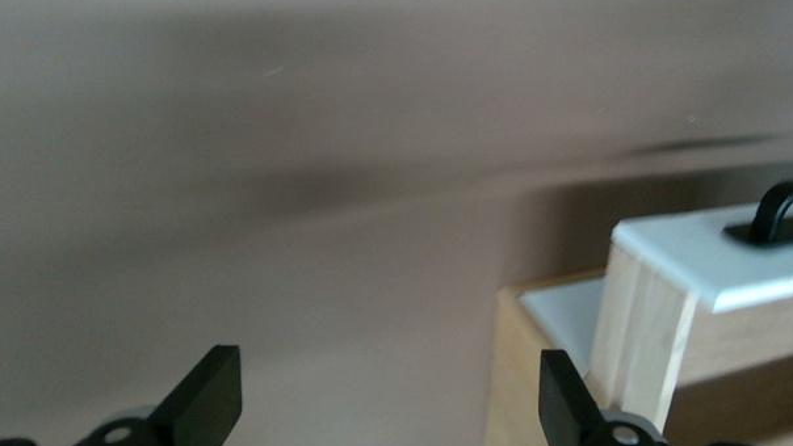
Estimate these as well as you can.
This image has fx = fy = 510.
<question>For this image, determine the depth of the drawer seen at (714, 298). Measure in centimeters.</question>
<answer>25.8</answer>
<question>For alignment with the drawer seen at (714, 298), is a left correction of the hand required?</question>
<answer>no</answer>
